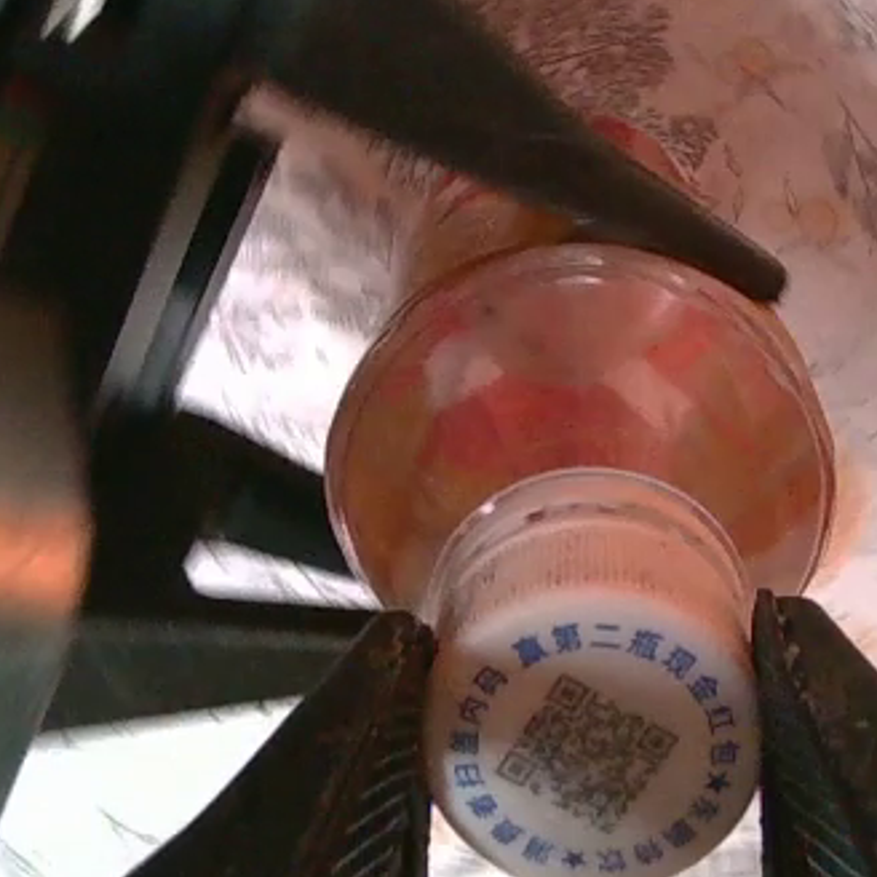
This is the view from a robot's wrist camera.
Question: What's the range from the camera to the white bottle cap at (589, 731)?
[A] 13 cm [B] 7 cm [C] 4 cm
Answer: B

